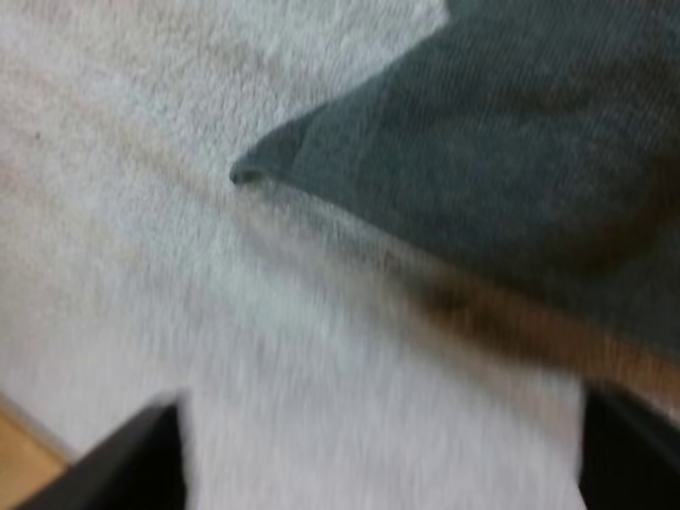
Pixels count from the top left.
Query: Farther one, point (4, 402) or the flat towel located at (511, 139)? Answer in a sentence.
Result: Point (4, 402) is further.
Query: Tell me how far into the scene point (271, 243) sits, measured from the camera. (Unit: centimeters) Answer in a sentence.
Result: I'd estimate 28.3cm.
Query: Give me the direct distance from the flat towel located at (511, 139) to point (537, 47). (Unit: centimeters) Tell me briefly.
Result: ~3.4cm
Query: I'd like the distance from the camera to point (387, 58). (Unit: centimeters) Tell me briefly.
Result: 26.1cm.
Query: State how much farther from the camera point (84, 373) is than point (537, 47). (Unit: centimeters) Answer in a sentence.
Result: Depth difference is 8.1cm.
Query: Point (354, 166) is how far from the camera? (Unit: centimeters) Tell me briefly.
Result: Looks like 26.4cm.
